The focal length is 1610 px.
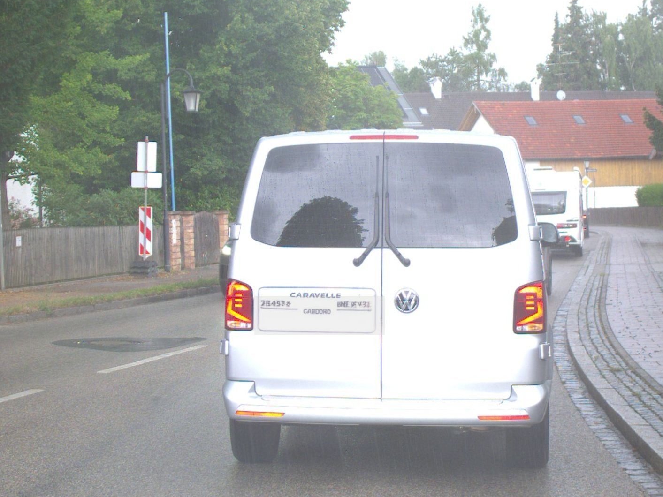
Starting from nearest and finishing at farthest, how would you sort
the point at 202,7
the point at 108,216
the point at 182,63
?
the point at 108,216 → the point at 182,63 → the point at 202,7

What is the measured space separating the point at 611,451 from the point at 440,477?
6.78ft

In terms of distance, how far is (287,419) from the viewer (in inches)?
339

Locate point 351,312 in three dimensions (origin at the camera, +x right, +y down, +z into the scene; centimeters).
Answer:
(10, 34, 863)

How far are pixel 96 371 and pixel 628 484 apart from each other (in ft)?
22.7

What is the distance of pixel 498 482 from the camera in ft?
28.4

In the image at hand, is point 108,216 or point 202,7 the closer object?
point 108,216

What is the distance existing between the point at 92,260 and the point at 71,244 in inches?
51.4

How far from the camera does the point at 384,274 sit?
857cm

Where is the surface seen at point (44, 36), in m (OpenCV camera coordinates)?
(-4.37, -3.22, 24.35)

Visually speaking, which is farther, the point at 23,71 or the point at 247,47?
the point at 247,47

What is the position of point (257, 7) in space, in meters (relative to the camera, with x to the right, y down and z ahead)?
(-1.97, -6.43, 43.06)

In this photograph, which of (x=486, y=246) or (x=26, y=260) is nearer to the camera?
(x=486, y=246)

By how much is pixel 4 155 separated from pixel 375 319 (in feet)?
60.7

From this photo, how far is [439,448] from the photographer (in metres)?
8.49

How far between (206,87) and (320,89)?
702 centimetres

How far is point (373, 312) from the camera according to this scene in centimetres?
862

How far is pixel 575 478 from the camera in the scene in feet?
29.4

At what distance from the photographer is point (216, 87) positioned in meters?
41.7

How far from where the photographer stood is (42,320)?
21.1 m

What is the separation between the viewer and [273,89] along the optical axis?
4268 centimetres

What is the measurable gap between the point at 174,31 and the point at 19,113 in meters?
17.4

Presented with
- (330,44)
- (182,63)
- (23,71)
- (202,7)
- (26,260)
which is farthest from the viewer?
(330,44)
